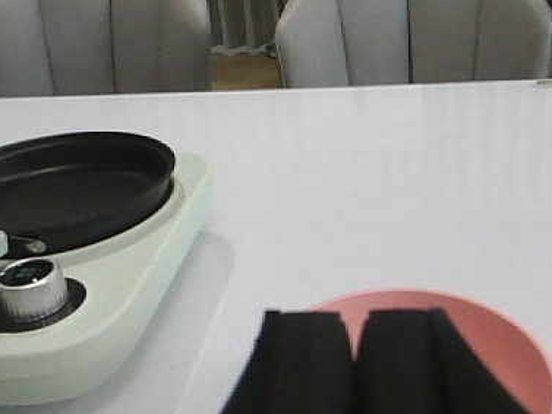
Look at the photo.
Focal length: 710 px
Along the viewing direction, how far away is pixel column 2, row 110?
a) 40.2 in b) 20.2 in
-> a
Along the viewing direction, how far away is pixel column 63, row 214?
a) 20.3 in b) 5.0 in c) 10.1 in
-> a
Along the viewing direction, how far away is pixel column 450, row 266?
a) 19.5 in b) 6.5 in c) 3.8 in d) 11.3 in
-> a
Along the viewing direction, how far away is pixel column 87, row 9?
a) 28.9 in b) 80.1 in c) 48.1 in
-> c
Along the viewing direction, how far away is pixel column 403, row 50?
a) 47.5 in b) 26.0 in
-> a
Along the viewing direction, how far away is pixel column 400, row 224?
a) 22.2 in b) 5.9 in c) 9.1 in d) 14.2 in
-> a
